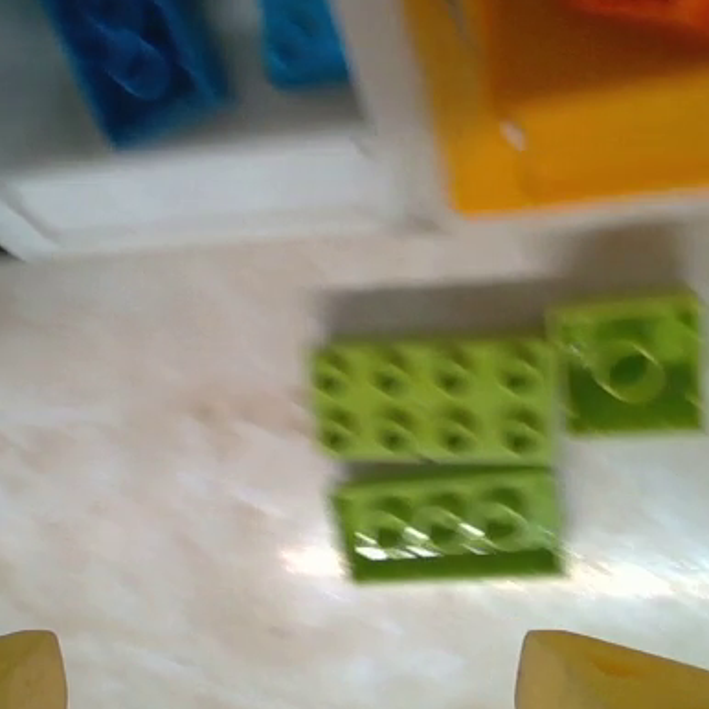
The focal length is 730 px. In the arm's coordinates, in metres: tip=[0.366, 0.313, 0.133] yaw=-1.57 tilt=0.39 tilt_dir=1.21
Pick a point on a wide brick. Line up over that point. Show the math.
Wide brick: pixel (434, 399)
Spot straight below the gripper: (432, 411)
Error right in the picture ≈ 0.000 m
Error up in the picture ≈ 0.003 m
Picture right, in the arm's axes = (cos(yaw), sin(yaw)) = (cos(-1.57), sin(-1.57)) = (0.001, -1.000)
Picture up, in the arm's axes = (-sin(yaw), cos(yaw)) = (1.000, 0.001)
Move = error right × picture right + error up × picture up = 0.000 × (0.001, -1.000) + 0.003 × (1.000, 0.001) = (0.003, 0.000) m
Target = tip + move = (0.366, 0.313) + (0.003, 0.000) = (0.369, 0.313) m
Distance to move = √(0.003² + 0.000²) = 0.003 m
Lined up to begin with (within 0.02 m)? 0.003 < 0.02, so yes
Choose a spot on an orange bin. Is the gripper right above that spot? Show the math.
Orange bin: pixel (654, 129)
Spot straight below the gripper: (432, 411)
Error right in the picture ≈ 0.041 m
Error up in the picture ≈ 0.068 m
Picture right, in the arm's axes = (cos(yaw), sin(yaw)) = (cos(-1.57), sin(-1.57)) = (0.001, -1.000)
Picture up, in the arm's axes = (-sin(yaw), cos(yaw)) = (1.000, 0.001)
Move = error right × picture right + error up × picture up = 0.041 × (0.001, -1.000) + 0.068 × (1.000, 0.001) = (0.068, -0.041) m
Target = tip + move = (0.366, 0.313) + (0.068, -0.041) = (0.434, 0.272) m
Distance to move = √(0.068² + (-0.041)²) = 0.079 m
Lined up (within 0.02 m)? 0.079 ≥ 0.02, so no
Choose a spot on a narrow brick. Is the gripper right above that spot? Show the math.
Narrow brick: pixel (449, 520)
Spot straight below the gripper: (432, 411)
Error right in the picture ≈ 0.005 m
Error up in the picture ≈ -0.036 m
Picture right, in the arm's axes = (cos(yaw), sin(yaw)) = (cos(-1.57), sin(-1.57)) = (0.001, -1.000)
Picture up, in the arm's axes = (-sin(yaw), cos(yaw)) = (1.000, 0.001)
Move = error right × picture right + error up × picture up = 0.005 × (0.001, -1.000) + (-0.036) × (1.000, 0.001) = (-0.036, -0.005) m
Target = tip + move = (0.366, 0.313) + (-0.036, -0.005) = (0.330, 0.308) m
Distance to move = √((-0.036)² + (-0.005)²) = 0.036 m
Lined up (within 0.02 m)? 0.036 ≥ 0.02, so no
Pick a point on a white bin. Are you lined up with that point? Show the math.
White bin: pixel (195, 182)
Spot straight below the gripper: (432, 411)
Error right in the picture ≈ -0.055 m
Error up in the picture ≈ 0.057 m
Picture right, in the arm's axes = (cos(yaw), sin(yaw)) = (cos(-1.57), sin(-1.57)) = (0.001, -1.000)
Picture up, in the arm's axes = (-sin(yaw), cos(yaw)) = (1.000, 0.001)
Move = error right × picture right + error up × picture up = -0.055 × (0.001, -1.000) + 0.057 × (1.000, 0.001) = (0.057, 0.055) m
Target = tip + move = (0.366, 0.313) + (0.057, 0.055) = (0.423, 0.368) m
Distance to move = √(0.057² + 0.055²) = 0.079 m
Lined up (within 0.02 m)? 0.079 ≥ 0.02, so no
